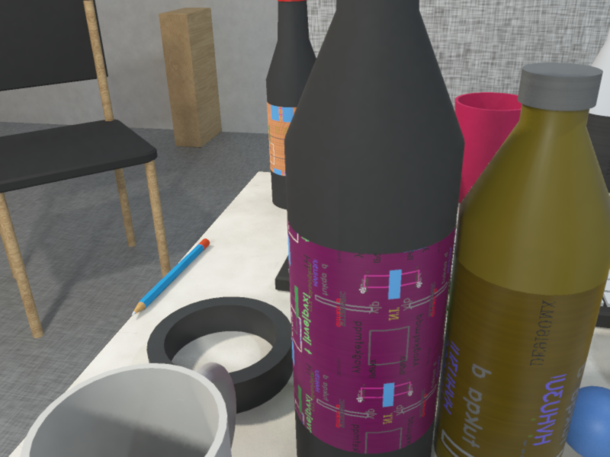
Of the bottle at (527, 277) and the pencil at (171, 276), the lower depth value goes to the bottle.
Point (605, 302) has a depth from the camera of 42.5cm.
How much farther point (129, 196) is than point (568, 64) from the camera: 219.3cm.
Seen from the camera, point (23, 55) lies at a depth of 162.3cm.
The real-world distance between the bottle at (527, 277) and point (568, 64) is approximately 9.1cm.
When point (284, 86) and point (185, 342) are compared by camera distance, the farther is point (284, 86).
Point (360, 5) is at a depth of 20.4cm.
